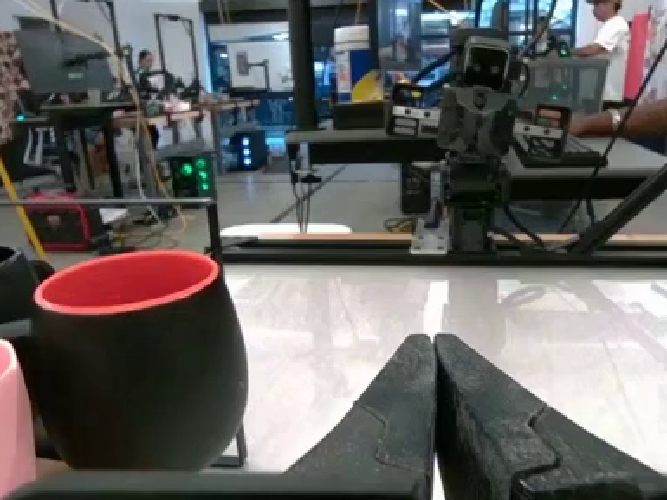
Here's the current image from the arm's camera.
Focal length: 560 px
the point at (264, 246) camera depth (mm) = 872
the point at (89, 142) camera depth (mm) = 3699
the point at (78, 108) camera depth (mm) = 3381
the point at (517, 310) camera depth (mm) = 579
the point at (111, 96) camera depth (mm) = 3562
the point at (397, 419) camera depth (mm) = 70
